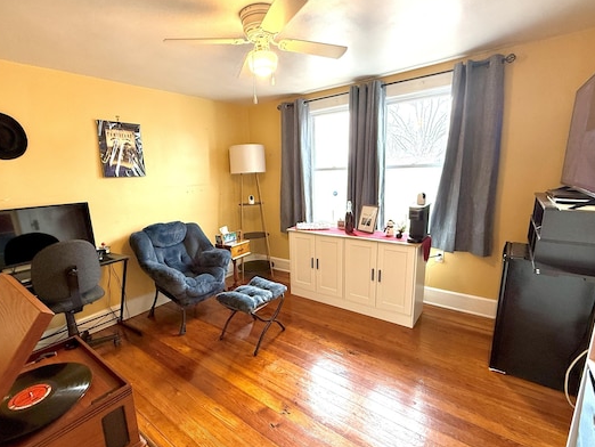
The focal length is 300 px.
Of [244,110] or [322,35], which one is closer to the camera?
[322,35]

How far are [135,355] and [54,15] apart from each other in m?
2.36

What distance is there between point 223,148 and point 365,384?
318 cm

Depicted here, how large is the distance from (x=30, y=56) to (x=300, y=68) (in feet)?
6.89

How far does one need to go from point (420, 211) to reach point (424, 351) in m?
1.13

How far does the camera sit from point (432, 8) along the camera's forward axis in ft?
6.12

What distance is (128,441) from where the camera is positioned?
69cm

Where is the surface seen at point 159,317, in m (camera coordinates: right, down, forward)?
(-1.45, 0.98, 3.00)

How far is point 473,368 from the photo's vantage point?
2214 millimetres

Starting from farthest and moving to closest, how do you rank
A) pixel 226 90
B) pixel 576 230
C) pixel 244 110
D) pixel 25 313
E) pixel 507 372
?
pixel 244 110
pixel 226 90
pixel 507 372
pixel 576 230
pixel 25 313

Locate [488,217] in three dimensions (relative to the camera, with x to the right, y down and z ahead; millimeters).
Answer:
(1645, -48, 2756)

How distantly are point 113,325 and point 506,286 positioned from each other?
3336mm

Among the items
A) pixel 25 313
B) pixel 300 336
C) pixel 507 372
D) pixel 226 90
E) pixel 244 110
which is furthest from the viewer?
pixel 244 110

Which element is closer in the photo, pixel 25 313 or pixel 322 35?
pixel 25 313

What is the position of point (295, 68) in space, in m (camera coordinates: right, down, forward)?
(-0.03, -1.39, 2.77)

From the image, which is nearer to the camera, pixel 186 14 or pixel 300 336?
pixel 186 14

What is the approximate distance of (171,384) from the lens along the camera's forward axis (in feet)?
6.62

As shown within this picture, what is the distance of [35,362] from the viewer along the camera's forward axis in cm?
79

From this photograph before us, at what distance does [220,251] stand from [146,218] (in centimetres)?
89

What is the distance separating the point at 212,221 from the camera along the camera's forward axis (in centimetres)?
390

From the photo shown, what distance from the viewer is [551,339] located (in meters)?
1.98

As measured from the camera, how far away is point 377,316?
116 inches

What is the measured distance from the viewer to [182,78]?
2.81 metres
